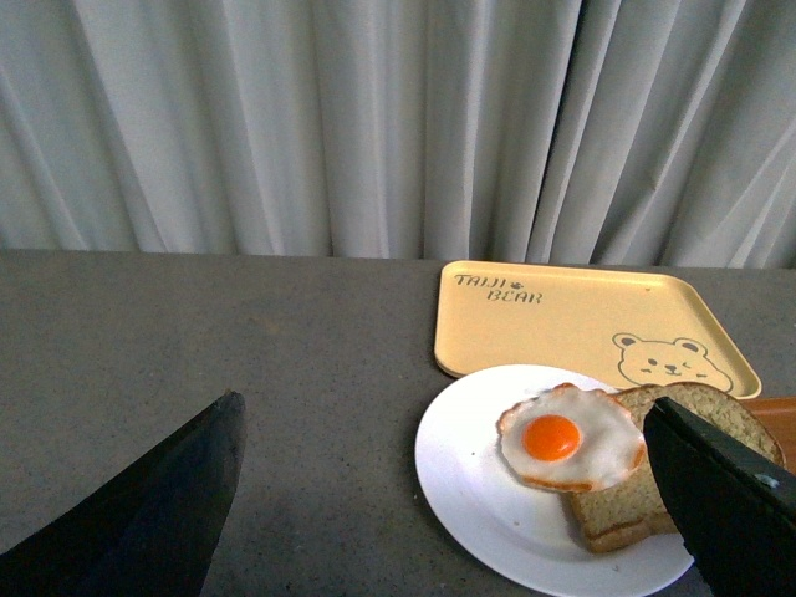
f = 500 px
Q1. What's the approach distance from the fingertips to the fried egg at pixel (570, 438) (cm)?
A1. 18.6 cm

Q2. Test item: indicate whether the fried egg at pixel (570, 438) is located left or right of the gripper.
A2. right

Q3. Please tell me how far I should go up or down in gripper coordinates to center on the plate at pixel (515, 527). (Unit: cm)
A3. down 23.1 cm

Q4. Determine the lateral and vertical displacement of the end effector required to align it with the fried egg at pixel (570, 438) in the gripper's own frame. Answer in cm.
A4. right 11.7 cm and down 19.4 cm

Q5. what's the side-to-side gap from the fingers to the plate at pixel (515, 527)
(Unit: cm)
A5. right 7.2 cm

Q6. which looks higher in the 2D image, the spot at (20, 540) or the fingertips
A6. the fingertips

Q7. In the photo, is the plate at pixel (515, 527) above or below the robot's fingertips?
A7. below

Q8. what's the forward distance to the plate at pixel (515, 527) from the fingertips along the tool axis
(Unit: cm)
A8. 13.9 cm

